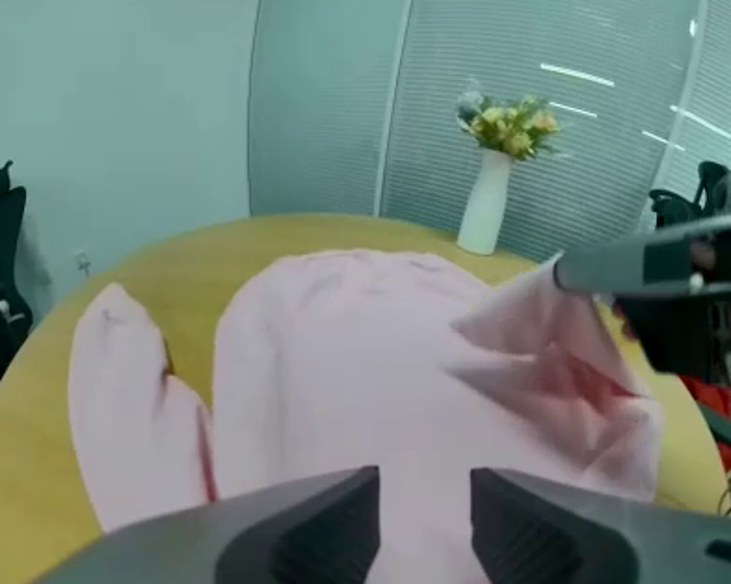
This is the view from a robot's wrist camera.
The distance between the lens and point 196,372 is 25 cm.
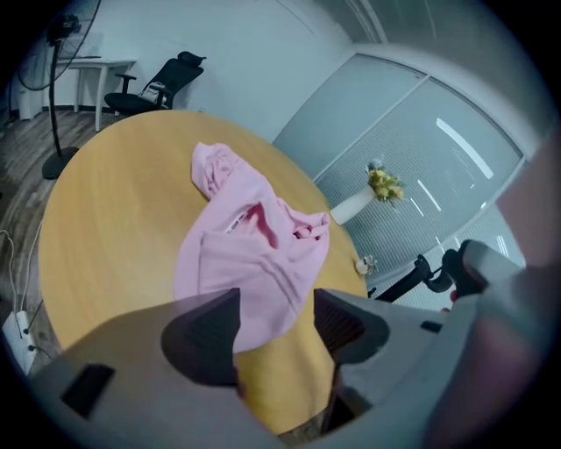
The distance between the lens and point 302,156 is 145 cm.
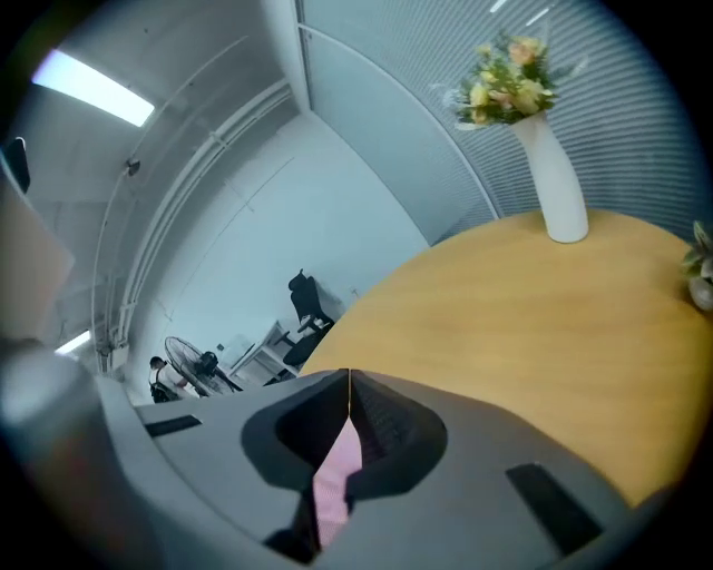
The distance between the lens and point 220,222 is 177 cm.
